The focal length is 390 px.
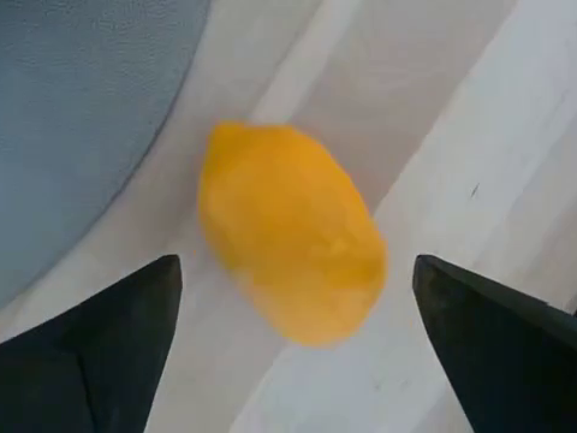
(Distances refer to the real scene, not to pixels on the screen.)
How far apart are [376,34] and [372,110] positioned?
0.092 ft

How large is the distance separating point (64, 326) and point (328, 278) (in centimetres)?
7.0

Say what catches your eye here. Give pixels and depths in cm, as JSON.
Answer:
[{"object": "lemon", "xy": [292, 231], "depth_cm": 11.0}]

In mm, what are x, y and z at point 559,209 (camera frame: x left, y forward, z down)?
(-114, 174, -3)

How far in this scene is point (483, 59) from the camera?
0.522 feet

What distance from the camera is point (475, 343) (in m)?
0.08

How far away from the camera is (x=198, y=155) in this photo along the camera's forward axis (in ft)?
0.47

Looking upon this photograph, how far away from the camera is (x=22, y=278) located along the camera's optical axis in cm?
13.4

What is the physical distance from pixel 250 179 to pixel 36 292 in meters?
0.10

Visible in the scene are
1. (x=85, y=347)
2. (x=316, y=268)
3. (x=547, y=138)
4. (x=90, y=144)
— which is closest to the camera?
(x=85, y=347)

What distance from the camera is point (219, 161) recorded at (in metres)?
0.11

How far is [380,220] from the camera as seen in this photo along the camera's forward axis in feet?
0.52

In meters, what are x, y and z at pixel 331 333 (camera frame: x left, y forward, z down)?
(-0.012, 0.117, 0.035)

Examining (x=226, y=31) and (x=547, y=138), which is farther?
(x=547, y=138)

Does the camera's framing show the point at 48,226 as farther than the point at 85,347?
Yes

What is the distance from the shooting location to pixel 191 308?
15.0 cm

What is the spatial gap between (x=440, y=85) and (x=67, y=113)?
140mm

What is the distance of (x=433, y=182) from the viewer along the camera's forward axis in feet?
0.53
